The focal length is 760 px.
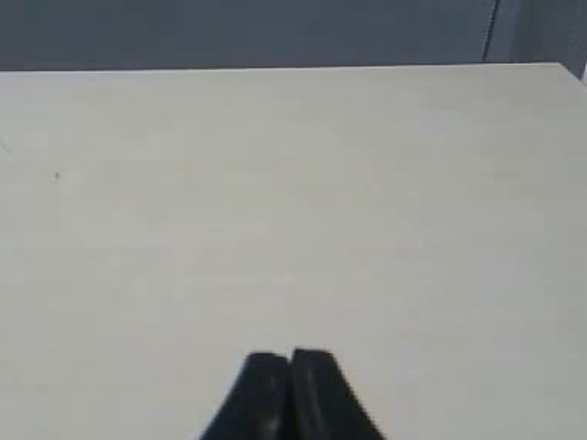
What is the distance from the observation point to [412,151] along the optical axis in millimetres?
559

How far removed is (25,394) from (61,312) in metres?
0.057

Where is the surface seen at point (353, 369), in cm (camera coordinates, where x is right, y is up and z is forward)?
(3.0, -7.4, 37.9)

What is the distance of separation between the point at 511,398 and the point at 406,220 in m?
0.149

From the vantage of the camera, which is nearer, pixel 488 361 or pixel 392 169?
pixel 488 361

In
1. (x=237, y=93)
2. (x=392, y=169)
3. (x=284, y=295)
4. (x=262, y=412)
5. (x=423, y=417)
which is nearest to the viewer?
(x=262, y=412)

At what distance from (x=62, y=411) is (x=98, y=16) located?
2.125 ft

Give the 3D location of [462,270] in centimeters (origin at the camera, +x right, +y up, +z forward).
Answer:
(9.9, -2.9, 44.6)

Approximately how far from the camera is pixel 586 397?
1.217 ft

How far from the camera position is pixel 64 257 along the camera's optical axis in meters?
0.441

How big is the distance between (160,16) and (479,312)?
2.043 ft

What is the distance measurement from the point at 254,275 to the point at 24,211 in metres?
0.156

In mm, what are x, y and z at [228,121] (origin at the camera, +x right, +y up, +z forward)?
(-50, 76, 586)

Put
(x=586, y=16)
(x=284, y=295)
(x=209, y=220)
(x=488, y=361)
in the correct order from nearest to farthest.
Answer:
(x=488, y=361) < (x=284, y=295) < (x=209, y=220) < (x=586, y=16)

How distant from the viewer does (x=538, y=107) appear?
62.7 centimetres

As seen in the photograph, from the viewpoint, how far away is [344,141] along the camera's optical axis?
0.568m

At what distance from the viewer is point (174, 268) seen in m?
0.437

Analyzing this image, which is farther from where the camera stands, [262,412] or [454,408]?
[454,408]

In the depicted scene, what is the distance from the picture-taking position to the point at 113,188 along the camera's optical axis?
19.81 inches

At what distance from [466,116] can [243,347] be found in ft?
1.024

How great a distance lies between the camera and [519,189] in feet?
1.710

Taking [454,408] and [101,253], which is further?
[101,253]

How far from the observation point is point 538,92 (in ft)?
2.130
